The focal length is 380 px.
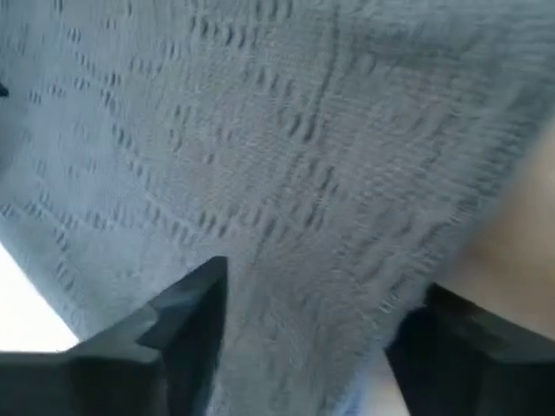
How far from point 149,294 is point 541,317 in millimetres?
130

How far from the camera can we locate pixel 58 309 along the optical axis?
18.0cm

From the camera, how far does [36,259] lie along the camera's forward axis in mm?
190

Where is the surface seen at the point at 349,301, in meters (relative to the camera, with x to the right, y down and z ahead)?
(0.020, 0.026, 0.107)

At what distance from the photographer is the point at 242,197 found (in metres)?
0.127

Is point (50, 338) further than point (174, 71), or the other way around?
point (50, 338)

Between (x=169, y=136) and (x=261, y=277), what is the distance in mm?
65

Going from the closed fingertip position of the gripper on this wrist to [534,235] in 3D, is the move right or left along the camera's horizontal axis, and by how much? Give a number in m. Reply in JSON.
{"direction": "right", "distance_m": 0.051}

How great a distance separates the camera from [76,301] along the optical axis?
0.568ft

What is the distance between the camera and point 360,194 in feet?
0.345

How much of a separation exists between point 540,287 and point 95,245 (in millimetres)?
163

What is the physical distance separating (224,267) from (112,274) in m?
0.094

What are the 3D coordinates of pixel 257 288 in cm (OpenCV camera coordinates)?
(-0.7, 2.7, 12.4)

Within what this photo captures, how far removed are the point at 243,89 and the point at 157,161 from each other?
46 millimetres

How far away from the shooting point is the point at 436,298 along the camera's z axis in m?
0.075

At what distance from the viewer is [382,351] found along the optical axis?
10.1 centimetres

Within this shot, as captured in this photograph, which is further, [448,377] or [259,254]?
[259,254]

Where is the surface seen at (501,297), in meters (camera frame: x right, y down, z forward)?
(0.053, 0.021, 0.090)

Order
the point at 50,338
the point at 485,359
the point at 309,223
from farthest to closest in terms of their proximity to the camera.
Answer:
the point at 50,338 > the point at 309,223 > the point at 485,359

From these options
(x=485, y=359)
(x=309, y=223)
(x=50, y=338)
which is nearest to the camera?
(x=485, y=359)

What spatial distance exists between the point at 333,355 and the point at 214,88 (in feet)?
0.315

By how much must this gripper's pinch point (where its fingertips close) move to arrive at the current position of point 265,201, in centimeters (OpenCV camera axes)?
(-1.2, -2.1, 1.2)

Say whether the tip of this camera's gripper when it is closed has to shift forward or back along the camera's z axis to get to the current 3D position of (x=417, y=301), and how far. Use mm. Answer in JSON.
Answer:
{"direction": "back", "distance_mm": 30}

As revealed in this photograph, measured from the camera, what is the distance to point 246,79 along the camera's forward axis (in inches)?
4.90

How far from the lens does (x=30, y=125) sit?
0.193m

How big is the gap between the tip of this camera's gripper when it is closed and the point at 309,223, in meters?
0.015
